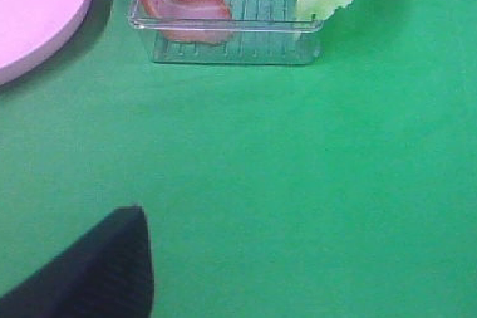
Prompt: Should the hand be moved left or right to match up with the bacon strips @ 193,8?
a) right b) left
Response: b)

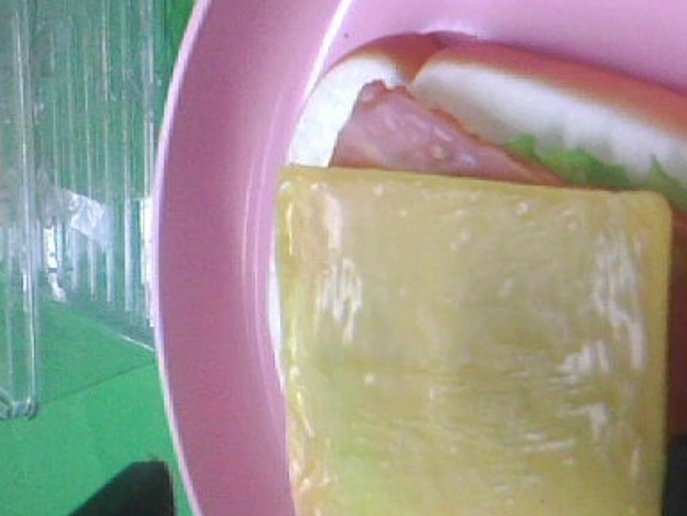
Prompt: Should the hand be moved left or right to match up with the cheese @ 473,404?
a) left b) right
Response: b)

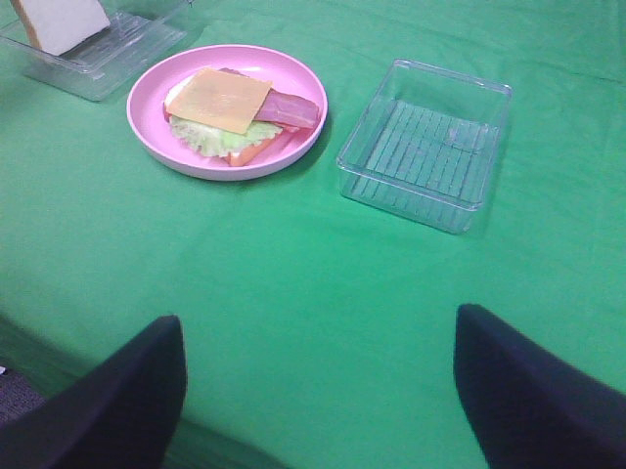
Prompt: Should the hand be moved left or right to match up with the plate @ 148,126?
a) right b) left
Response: b)

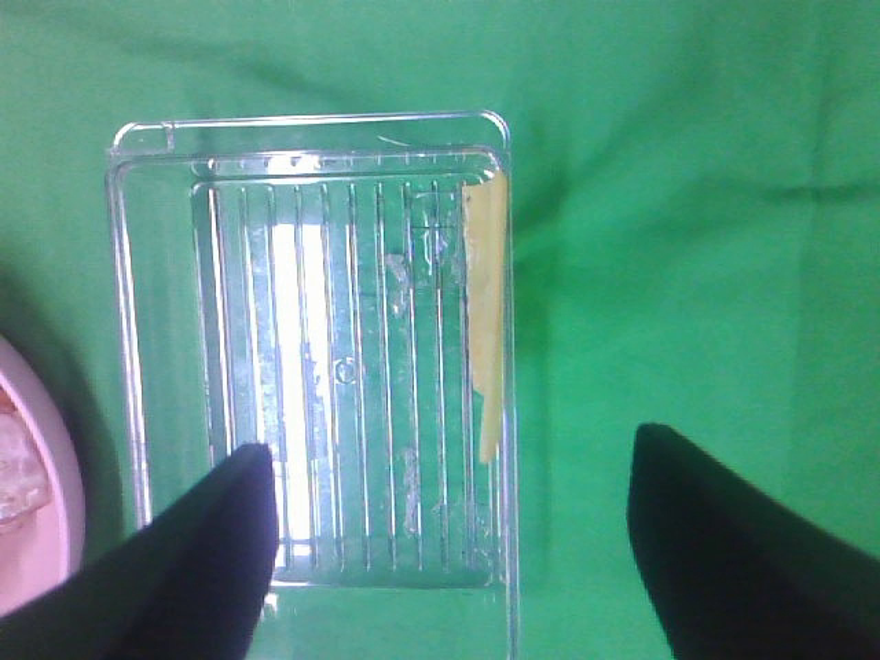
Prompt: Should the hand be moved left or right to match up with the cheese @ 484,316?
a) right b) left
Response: a)

